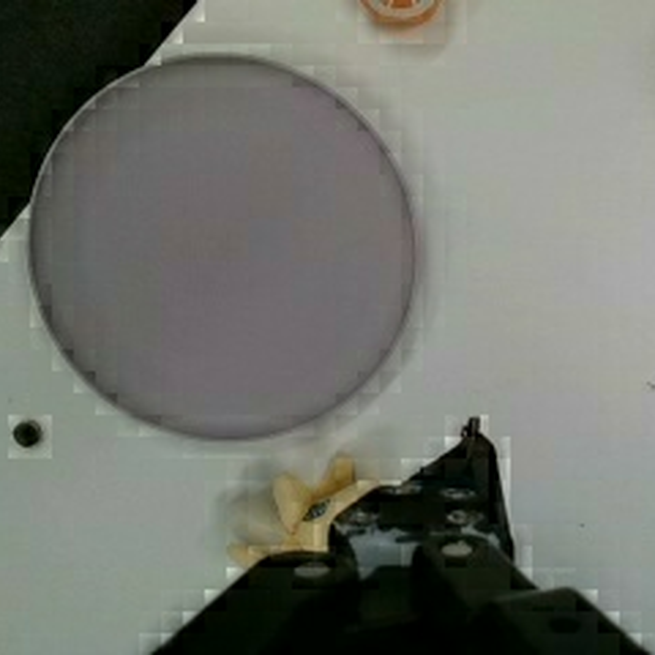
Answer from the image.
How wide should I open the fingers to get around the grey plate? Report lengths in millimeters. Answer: 224 mm
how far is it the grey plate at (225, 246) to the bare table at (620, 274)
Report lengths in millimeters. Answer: 241 mm
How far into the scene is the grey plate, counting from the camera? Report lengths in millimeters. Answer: 503 mm
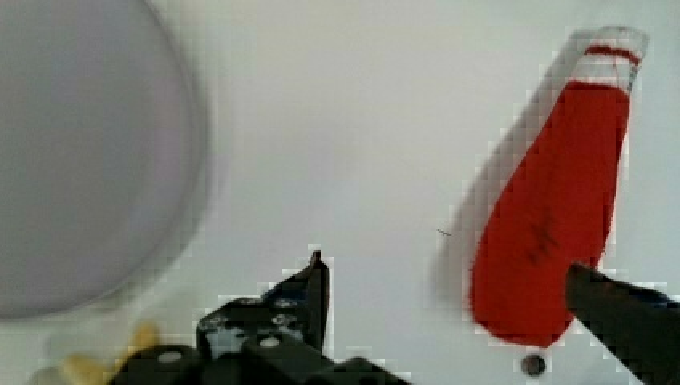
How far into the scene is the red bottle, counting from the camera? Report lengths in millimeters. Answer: 262 mm
